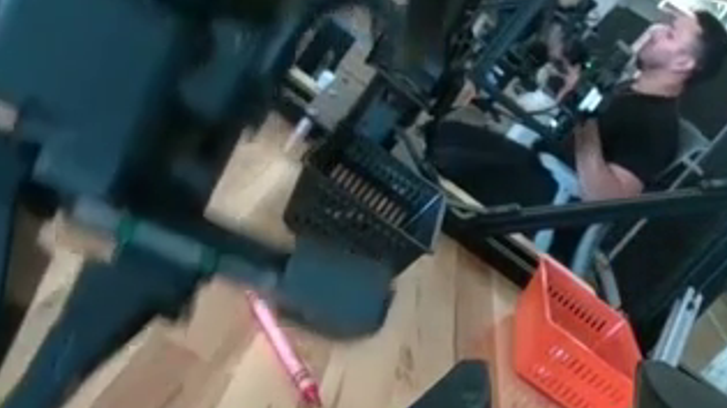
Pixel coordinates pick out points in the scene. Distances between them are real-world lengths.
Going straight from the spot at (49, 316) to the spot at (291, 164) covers 330mm.
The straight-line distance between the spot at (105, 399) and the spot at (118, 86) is 185mm.
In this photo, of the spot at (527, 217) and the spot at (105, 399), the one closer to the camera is the spot at (105, 399).
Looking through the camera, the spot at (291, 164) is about 665mm away.
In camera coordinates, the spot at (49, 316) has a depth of 356mm.
